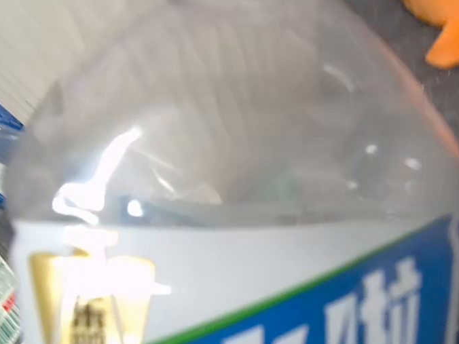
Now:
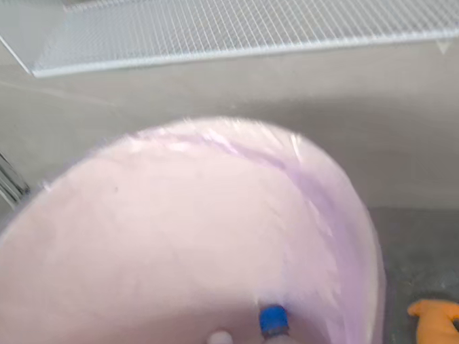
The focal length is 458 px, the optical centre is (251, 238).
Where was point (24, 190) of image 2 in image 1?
out of view
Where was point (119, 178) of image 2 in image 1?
out of view
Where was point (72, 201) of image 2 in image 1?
out of view
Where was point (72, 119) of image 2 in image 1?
out of view
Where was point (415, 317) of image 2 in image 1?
out of view
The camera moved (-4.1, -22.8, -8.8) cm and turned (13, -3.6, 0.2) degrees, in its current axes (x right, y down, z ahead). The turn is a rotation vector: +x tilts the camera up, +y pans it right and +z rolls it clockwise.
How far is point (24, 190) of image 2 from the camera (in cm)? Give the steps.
Same point in image 1: out of view, so can't triangulate
Depth: about 88.9 cm
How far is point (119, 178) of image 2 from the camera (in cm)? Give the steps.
Same point in image 1: out of view, so can't triangulate
Depth: about 36.3 cm
